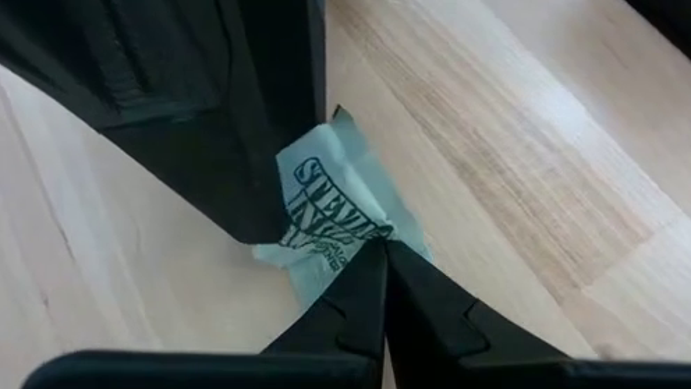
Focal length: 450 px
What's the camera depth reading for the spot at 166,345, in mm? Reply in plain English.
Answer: 96 mm from the camera.
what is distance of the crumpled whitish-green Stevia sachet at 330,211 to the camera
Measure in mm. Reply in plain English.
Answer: The crumpled whitish-green Stevia sachet at 330,211 sits about 99 mm away.
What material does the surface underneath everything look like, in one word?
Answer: Wood
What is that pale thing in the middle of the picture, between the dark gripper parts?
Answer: A crumpled stevia sachet
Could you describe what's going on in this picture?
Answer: A black gripper reaches in from the upper left and the bottom of the view, with its parts close around a crumpled, pale greenish-white stevia sachet. The sachet has dark printed lettering and sits over a light wooden surface with visible grain. Another dark shape just peeks in at the top right corner.
